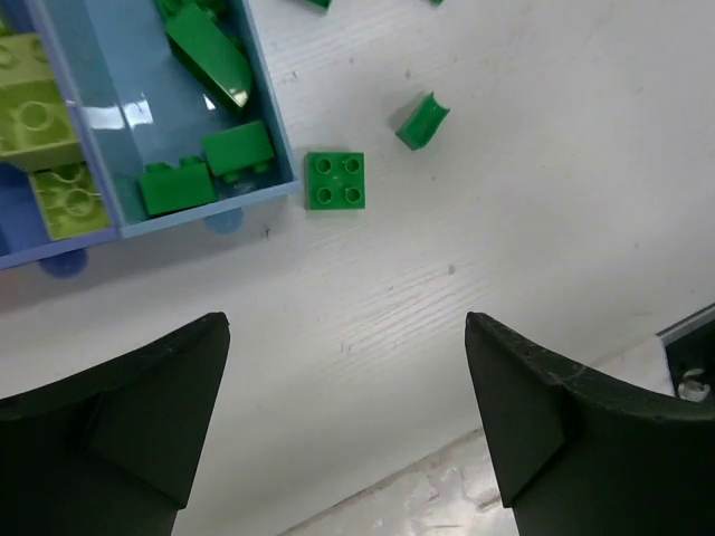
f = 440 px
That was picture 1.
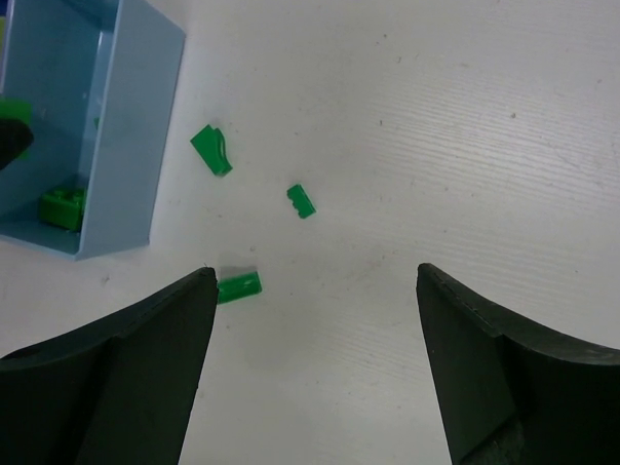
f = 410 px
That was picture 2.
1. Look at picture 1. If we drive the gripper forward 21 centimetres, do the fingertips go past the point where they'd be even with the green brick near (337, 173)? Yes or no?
Yes
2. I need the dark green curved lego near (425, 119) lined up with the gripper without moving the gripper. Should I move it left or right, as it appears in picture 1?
left
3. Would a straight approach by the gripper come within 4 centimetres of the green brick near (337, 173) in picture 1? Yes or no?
Yes
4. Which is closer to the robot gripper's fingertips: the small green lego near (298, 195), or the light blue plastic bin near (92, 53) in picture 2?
small green lego
